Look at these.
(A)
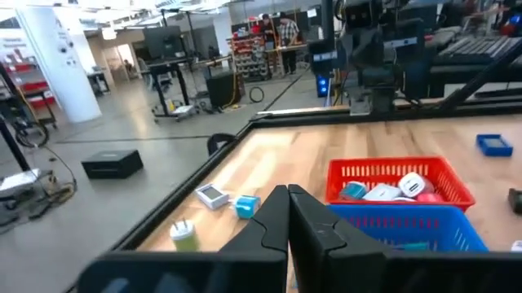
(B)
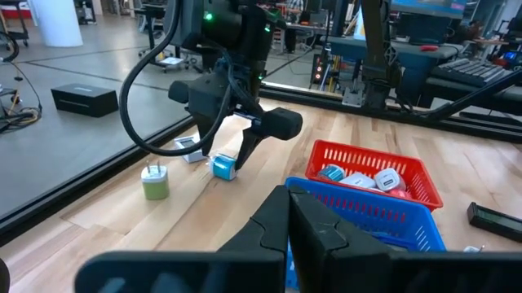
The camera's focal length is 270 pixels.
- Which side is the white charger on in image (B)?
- Right.
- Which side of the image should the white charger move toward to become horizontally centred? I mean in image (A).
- Left.
